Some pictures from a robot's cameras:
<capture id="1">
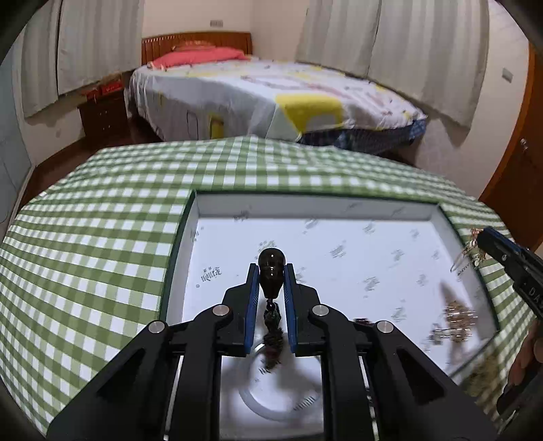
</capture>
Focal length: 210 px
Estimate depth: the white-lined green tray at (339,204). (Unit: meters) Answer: 0.225 metres
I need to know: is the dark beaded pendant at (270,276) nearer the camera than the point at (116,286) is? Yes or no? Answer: Yes
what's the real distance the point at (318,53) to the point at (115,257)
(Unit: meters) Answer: 2.084 metres
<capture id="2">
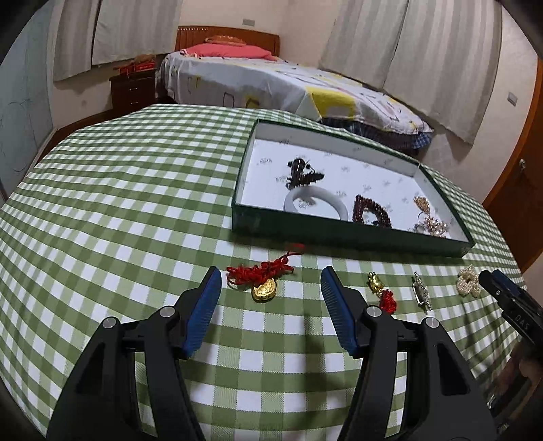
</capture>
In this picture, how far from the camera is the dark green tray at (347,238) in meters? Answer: 0.180 metres
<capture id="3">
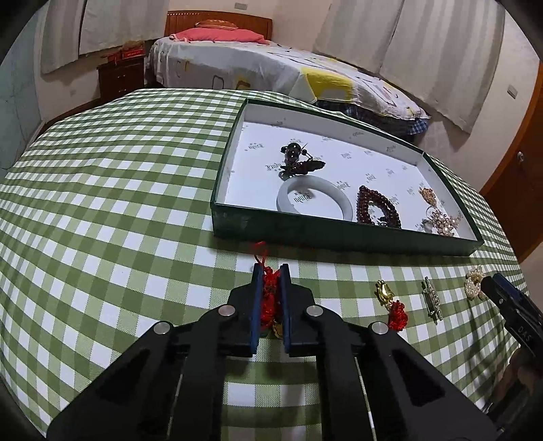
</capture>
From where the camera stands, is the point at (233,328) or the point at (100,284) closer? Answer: The point at (233,328)
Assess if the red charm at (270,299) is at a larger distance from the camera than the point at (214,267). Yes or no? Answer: No
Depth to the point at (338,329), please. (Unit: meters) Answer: 0.064 metres
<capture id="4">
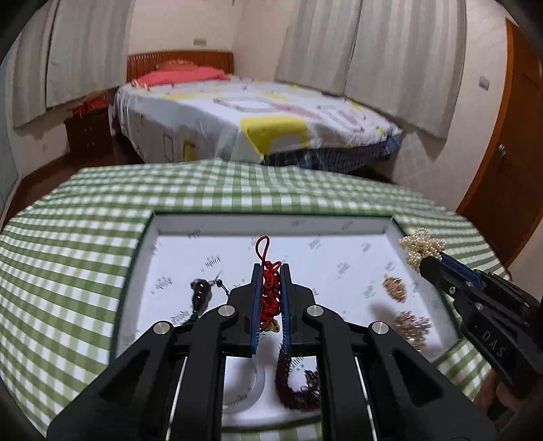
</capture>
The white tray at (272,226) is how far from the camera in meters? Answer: 0.253 metres
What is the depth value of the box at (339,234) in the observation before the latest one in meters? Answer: 0.142 metres
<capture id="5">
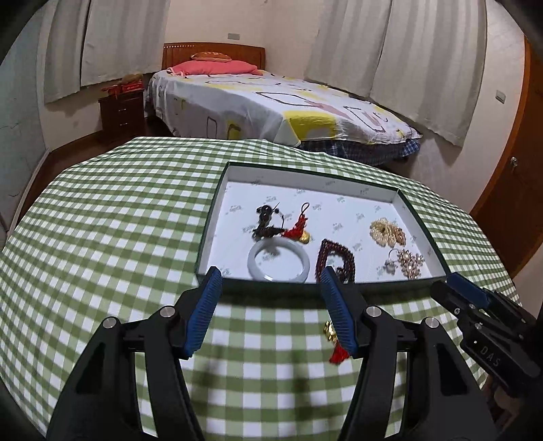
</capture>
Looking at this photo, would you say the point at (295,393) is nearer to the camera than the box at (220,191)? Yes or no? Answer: Yes
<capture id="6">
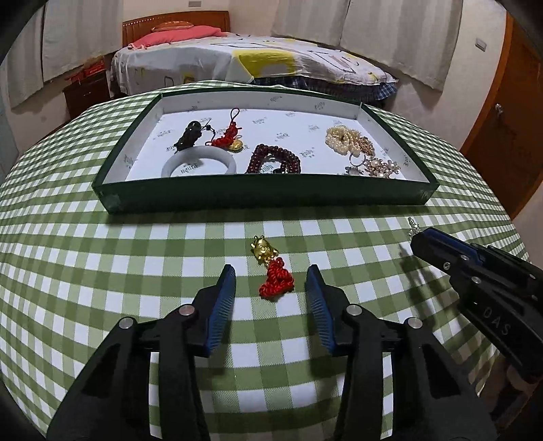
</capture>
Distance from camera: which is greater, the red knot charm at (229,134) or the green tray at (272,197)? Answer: The red knot charm
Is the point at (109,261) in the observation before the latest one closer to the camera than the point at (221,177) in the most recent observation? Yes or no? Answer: No
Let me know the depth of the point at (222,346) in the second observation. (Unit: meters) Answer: 0.115 metres
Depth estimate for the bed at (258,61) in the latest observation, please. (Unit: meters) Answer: 0.443 metres
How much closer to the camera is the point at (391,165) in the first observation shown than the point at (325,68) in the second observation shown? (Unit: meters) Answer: 1.318 metres
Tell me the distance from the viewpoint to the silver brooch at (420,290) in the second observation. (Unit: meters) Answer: 0.160 metres
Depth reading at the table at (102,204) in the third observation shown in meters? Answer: 0.142 metres
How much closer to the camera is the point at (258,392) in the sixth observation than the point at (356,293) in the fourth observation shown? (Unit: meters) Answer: 0.124 metres
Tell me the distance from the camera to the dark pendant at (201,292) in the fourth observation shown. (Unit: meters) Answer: 0.175 metres
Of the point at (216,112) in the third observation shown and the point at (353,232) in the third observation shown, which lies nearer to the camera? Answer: The point at (353,232) in the third observation shown
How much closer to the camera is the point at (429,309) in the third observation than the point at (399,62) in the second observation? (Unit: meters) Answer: 0.992 metres
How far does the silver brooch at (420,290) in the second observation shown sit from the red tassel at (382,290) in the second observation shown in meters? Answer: 0.052 metres
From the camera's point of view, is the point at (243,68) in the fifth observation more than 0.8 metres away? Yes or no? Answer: Yes
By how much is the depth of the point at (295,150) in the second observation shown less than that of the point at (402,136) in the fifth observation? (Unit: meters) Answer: 0.772 metres
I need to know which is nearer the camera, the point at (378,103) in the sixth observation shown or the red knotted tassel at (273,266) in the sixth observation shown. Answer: The red knotted tassel at (273,266) in the sixth observation shown
